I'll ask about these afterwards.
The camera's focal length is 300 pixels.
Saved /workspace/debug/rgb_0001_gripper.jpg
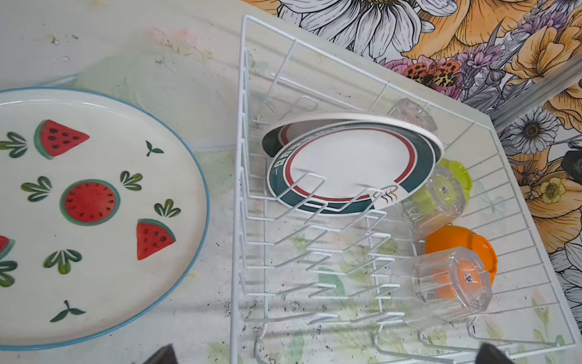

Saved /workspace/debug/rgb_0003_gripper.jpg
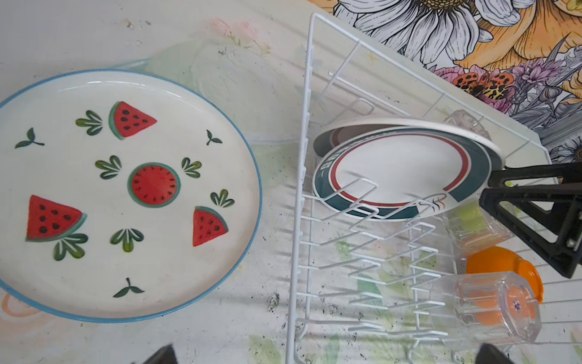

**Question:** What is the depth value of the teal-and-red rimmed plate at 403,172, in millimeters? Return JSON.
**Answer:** {"estimate_mm": 301}

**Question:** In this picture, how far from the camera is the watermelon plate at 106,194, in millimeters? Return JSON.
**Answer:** {"estimate_mm": 266}

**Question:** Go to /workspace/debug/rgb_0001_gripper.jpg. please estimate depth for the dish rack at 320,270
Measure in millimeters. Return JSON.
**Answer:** {"estimate_mm": 367}

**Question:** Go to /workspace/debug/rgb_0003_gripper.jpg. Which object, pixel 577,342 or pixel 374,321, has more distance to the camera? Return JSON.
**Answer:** {"estimate": "pixel 577,342"}

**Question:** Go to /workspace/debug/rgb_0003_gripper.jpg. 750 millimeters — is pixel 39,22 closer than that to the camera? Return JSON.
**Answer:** {"estimate": true}

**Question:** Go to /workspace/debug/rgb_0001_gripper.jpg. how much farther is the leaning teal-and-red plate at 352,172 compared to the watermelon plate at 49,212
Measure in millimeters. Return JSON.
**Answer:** {"estimate_mm": 59}

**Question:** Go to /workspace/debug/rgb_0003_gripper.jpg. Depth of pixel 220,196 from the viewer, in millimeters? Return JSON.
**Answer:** {"estimate_mm": 304}

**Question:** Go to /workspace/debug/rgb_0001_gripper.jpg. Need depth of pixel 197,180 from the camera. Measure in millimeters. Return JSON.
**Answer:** {"estimate_mm": 321}

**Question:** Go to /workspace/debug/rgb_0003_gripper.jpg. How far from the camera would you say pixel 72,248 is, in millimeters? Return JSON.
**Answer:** {"estimate_mm": 241}

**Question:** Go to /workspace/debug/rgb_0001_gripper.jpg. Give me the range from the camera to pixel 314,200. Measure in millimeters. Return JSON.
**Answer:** {"estimate_mm": 353}

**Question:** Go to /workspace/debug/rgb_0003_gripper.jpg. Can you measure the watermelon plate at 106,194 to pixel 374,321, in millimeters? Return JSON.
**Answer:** {"estimate_mm": 294}

